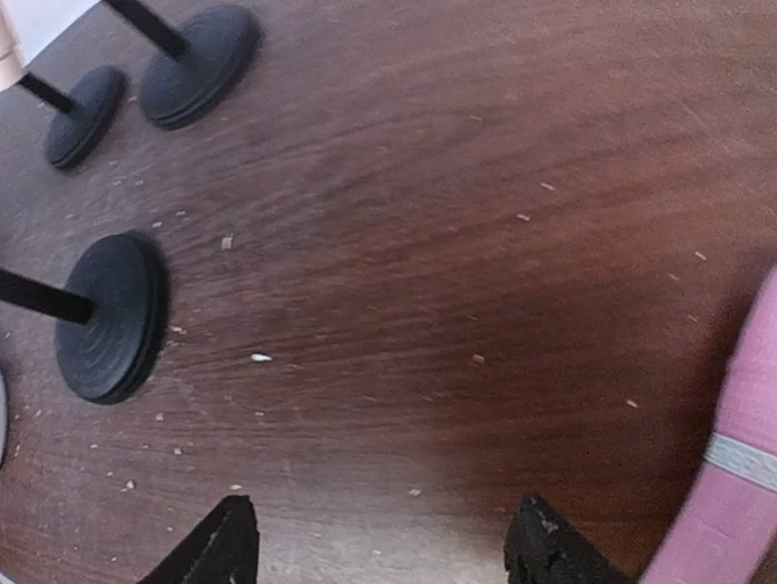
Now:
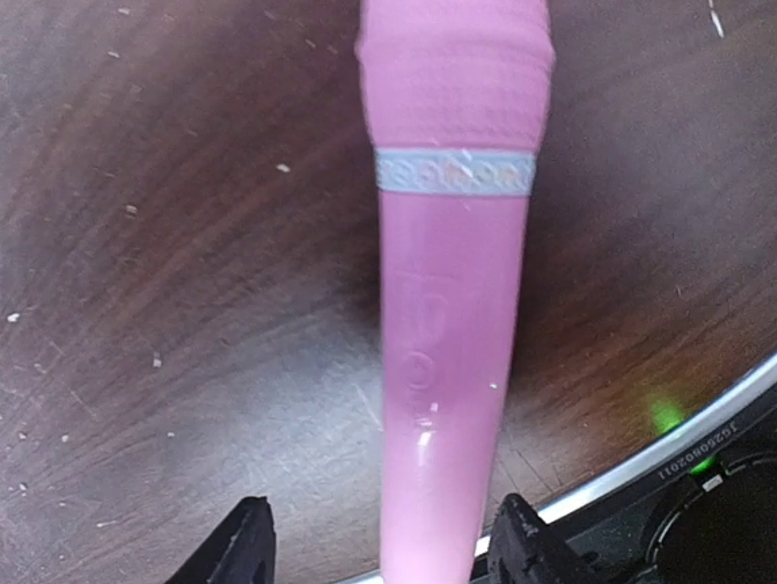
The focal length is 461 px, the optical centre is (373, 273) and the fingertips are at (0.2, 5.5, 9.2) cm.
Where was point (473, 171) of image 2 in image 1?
[775, 473]
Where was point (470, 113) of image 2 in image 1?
out of view
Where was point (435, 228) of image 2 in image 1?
[739, 502]
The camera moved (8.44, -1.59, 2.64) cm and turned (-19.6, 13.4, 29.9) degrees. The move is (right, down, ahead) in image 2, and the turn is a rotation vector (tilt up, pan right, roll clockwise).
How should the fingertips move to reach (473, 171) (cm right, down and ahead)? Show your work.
In image 1: (775, 473)
Lens distortion: too large to triangulate
Depth by eye ≈ 9.3 cm
Right of the camera = (x − centre x) × depth ÷ focal length = (473 − 373) × 9.3 ÷ 461 = 2.0 cm
Down from the camera = (y − centre y) × depth ÷ focal length = (171 − 273) × 9.3 ÷ 461 = -2.1 cm
From the fingertips = (right, down, depth) − fingertips = (2.0, -2.1, 9.3) − (0.2, 5.5, 9.2) = (1.8, -7.6, 0.1) cm
Would closing now pinch that exact spot? no
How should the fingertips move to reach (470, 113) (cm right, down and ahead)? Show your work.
In image 1: out of view, so can't triangulate
Depth by eye ≈ 8.8 cm
Right of the camera ≈ 2.0 cm
Down from the camera ≈ -3.2 cm
From the fingertips = (right, down, depth) − fingertips = (2.0, -3.2, 8.8) − (0.2, 5.5, 9.2) = (1.8, -8.7, -0.4) cm
Would closing now pinch that exact spot? no
